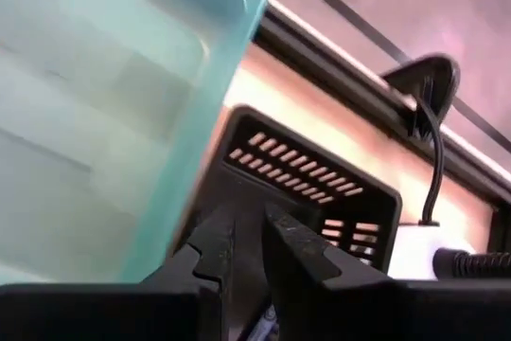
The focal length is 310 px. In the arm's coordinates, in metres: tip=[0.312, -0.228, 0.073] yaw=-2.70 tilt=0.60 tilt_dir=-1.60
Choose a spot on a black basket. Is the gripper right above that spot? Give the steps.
Black basket: at (271, 167)
Where the gripper would land: (202, 219)
Gap right in the image ≈ 0.038 m
Gap up in the image ≈ 0.031 m
Image right, in the arm's axes = (cos(yaw), sin(yaw)) = (cos(-2.70), sin(-2.70)) = (-0.904, -0.427)
Image up, in the arm's axes = (-sin(yaw), cos(yaw)) = (0.427, -0.904)
Move = gap right × image right + gap up × image up = 0.038 × (-0.904, -0.427) + 0.031 × (0.427, -0.904) = (-0.021, -0.044) m
Goal = tip + move = (0.312, -0.228) + (-0.021, -0.044) = (0.291, -0.272) m
Length of the move = √((-0.021)² + (-0.044)²) = 0.049 m
Lined up (within 0.02 m)? 0.049 ≥ 0.02, so no
